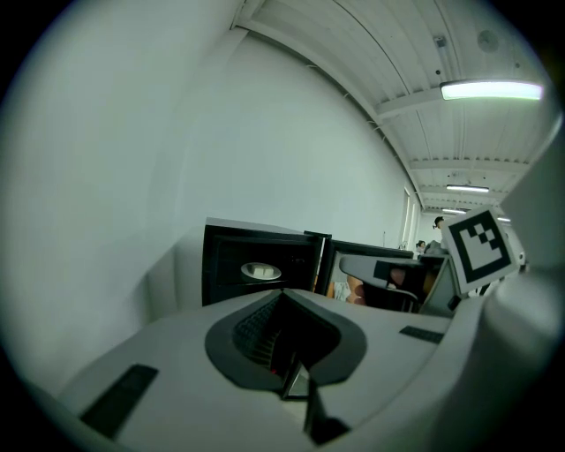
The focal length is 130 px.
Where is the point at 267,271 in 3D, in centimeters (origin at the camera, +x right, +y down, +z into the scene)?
(-5.9, 16.8, 47.0)

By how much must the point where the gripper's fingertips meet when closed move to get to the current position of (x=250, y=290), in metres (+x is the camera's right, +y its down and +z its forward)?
(-0.113, 0.153, 0.284)

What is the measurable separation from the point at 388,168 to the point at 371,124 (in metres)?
0.790

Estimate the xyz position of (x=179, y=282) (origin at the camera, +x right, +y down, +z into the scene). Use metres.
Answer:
(-0.622, 0.340, 0.647)

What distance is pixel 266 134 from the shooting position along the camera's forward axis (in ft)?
2.624

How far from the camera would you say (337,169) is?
116.2 cm

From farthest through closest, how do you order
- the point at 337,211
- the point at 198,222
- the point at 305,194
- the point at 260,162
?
1. the point at 337,211
2. the point at 305,194
3. the point at 260,162
4. the point at 198,222

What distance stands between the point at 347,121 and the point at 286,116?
2.878 feet

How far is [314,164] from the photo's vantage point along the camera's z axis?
1022 millimetres

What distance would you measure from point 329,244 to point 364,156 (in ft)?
5.226

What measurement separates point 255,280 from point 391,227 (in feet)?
8.627

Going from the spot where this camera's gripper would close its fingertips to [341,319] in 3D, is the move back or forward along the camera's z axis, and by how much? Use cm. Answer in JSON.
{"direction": "back", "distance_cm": 4.9}

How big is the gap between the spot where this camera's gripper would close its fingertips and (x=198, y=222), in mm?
747

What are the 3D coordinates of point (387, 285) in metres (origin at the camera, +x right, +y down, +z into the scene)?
(0.110, 0.063, 0.112)

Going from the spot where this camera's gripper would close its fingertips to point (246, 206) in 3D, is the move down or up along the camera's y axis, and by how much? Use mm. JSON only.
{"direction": "up", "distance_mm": 173}

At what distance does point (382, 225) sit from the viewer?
1.800 metres

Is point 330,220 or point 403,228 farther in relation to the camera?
point 403,228

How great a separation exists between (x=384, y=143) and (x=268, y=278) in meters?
2.709

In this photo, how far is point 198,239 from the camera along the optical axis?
26.91 inches

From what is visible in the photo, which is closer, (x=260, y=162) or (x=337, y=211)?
(x=260, y=162)

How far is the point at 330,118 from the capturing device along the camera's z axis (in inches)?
42.62

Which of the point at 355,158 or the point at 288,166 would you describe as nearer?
the point at 288,166

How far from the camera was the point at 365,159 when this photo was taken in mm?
1421

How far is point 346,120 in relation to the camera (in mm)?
1208

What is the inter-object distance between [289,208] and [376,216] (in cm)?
145.5

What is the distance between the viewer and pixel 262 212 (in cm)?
85.3

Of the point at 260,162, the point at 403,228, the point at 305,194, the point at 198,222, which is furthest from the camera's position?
the point at 403,228
